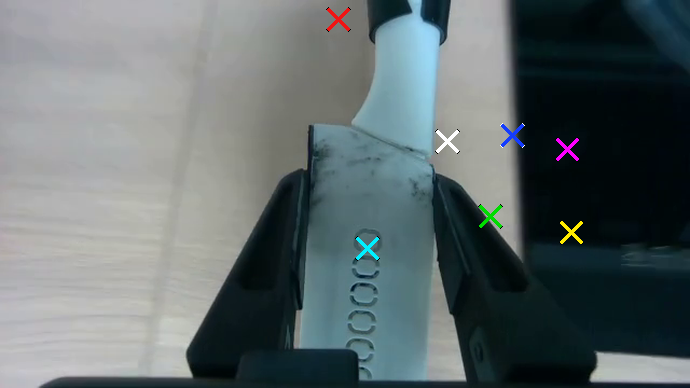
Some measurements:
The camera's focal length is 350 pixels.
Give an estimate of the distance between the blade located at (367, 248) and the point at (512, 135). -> about 161 millimetres
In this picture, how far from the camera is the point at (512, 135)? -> about 228 millimetres
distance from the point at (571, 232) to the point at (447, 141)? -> about 92 millimetres
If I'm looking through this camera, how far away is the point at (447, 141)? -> about 227 millimetres
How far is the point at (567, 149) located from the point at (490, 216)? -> about 69 millimetres
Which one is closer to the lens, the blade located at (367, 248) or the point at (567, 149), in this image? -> the blade located at (367, 248)
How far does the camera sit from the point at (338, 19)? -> about 254 millimetres
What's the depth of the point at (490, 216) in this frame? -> about 214 millimetres
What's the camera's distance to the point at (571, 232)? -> about 210 millimetres
